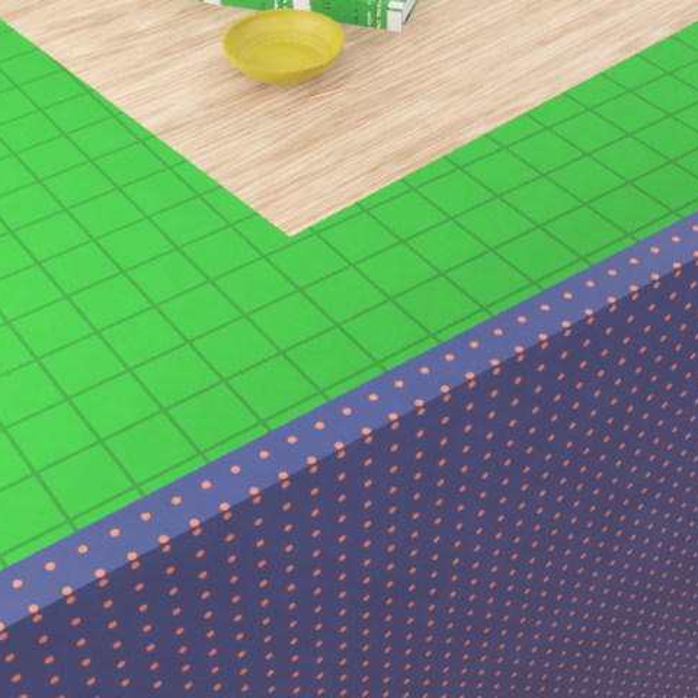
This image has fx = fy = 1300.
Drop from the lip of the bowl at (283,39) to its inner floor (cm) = 1.7 cm
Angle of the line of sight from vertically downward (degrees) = 46 deg
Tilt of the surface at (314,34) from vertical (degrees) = 43 deg
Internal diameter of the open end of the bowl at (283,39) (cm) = 8.0 cm
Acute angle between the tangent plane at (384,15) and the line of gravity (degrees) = 1 deg
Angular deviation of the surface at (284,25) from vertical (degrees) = 39 deg
